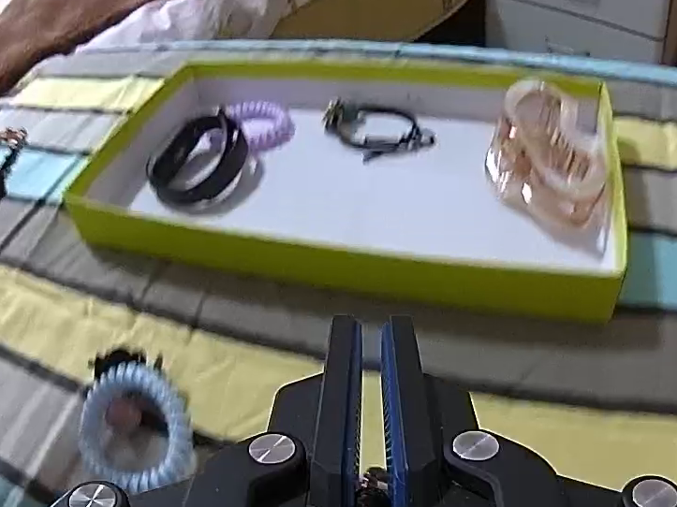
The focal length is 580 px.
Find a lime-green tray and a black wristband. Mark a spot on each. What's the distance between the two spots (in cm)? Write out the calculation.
Lime-green tray: at (486, 285), depth ≈ 23.1 cm
Black wristband: at (169, 163), depth ≈ 32.8 cm
Difference in the image plane ≈ 17.5 cm
Depth difference = 32.8 − 23.1 = 9.7 cm
Distance = √(difference in the image plane² + depth difference²) = √(17.5² + 9.7²) = 20.0 cm
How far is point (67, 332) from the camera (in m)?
0.253
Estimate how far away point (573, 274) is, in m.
0.214
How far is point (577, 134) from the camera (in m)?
0.277
